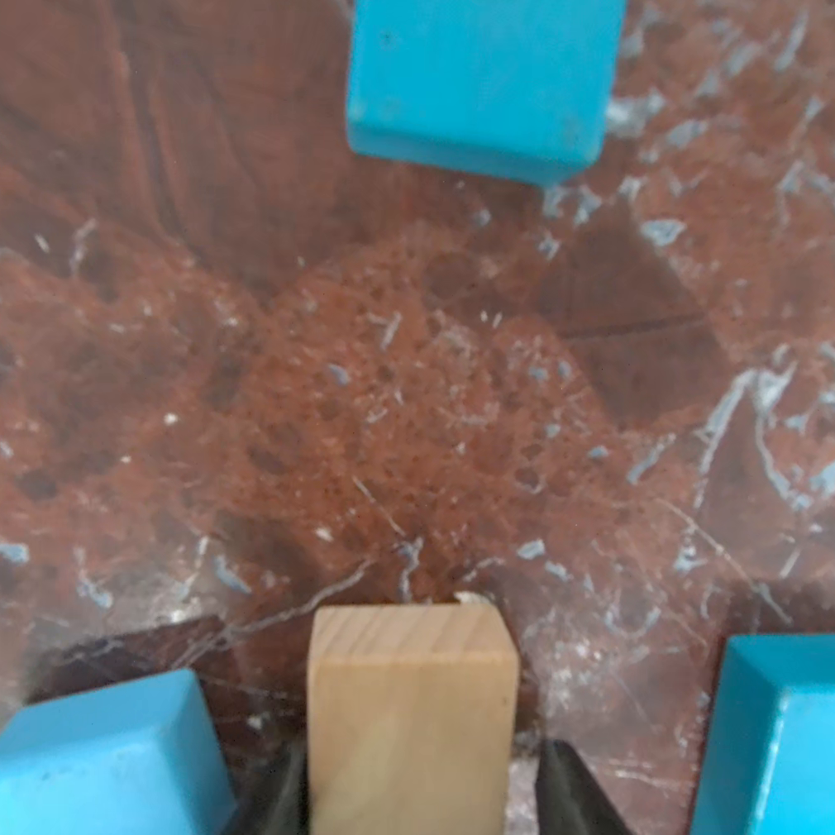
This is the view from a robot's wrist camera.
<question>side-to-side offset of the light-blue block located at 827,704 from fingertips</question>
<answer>62 millimetres right</answer>
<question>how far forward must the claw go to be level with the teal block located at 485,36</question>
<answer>10 millimetres</answer>
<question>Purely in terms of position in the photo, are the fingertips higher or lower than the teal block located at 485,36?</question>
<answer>lower</answer>
